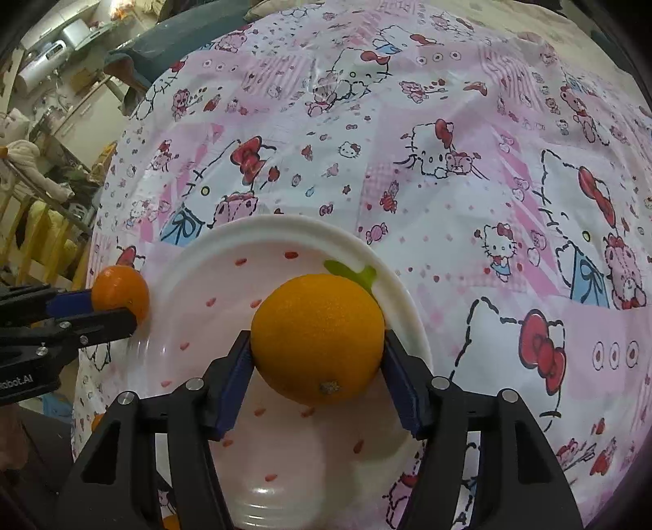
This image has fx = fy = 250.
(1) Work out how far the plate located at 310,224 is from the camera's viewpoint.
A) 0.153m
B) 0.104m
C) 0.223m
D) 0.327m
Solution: A
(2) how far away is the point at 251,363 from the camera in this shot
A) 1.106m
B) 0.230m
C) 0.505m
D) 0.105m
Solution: D
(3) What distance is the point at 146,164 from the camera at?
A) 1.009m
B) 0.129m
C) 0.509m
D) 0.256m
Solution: D
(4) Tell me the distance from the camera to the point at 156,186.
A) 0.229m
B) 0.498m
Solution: A
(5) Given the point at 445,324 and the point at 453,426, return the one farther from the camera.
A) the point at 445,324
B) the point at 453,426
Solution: A
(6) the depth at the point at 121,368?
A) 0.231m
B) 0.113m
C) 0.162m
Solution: C
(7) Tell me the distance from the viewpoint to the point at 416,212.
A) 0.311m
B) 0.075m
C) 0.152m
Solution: C
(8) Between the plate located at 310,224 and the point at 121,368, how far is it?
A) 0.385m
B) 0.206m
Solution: B
